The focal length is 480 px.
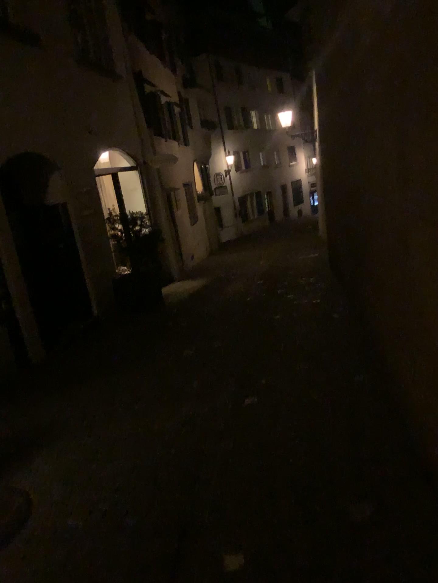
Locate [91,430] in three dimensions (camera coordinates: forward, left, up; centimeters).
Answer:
(348, 91, -105)

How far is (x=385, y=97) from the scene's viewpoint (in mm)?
2451

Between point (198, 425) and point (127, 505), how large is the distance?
89 cm

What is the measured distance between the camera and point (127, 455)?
3068 mm

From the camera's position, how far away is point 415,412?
2.50 m

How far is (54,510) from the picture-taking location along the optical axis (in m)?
2.61

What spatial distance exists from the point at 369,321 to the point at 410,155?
2.40 metres

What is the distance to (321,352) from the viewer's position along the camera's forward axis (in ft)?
14.4

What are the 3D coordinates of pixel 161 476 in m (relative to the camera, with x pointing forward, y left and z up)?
(2.79, 0.32, -1.10)

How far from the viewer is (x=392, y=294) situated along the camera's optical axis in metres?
2.76

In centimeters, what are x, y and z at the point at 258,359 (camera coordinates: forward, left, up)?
(453, -37, -70)

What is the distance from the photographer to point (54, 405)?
4.01 m

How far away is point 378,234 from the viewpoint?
2.94m

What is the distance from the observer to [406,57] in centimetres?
196
